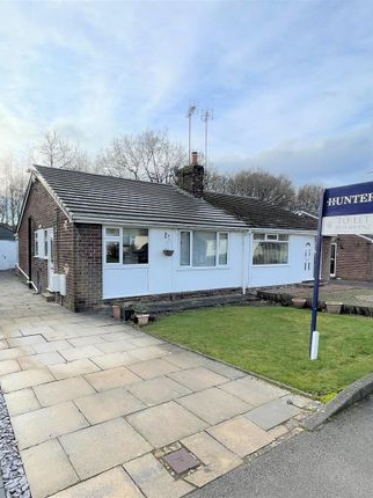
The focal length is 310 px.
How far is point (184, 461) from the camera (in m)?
2.672
